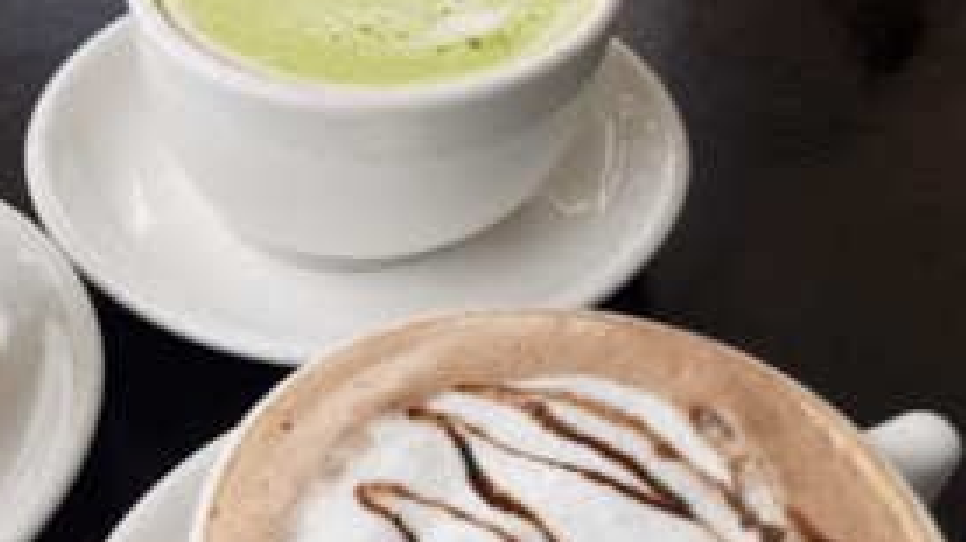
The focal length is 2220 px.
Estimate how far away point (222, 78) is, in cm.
44.9
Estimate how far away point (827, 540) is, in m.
0.356
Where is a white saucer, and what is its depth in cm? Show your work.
Position in the image: (334, 305)
Opposite edges: (40, 215), (670, 222)
Size in pixels = √((670 − 40)² + (222 − 215)²) = 630 px
Physical size ≈ 14.1 cm
Distance from the camera = focal length × physical size / size in pixels = 2220 × 14.1 / 630 = 49.7 cm
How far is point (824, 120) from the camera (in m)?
0.551
